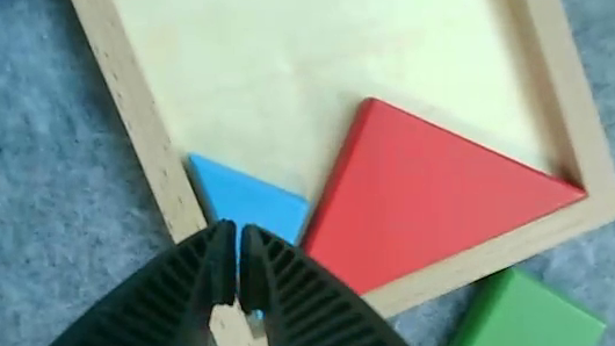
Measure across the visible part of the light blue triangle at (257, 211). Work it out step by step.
Real span ≈ 3.1 cm
Edge pixels: (195, 186), (301, 229)
Apparent span = sqrt((301 - 195)^2 + (229 - 186)^2) = 114 px
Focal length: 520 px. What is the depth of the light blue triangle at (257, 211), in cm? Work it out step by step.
Distance from the camera = focal length * real span / apparent span = 520 * 3.1 / 114 = 14.1 cm
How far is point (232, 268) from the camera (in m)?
0.118
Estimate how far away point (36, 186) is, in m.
0.142
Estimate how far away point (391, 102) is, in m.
0.148
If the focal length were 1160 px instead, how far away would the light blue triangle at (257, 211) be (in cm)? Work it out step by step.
Distance from the camera = focal length * real span / apparent span = 1160 * 3.1 / 114 = 31.5 cm
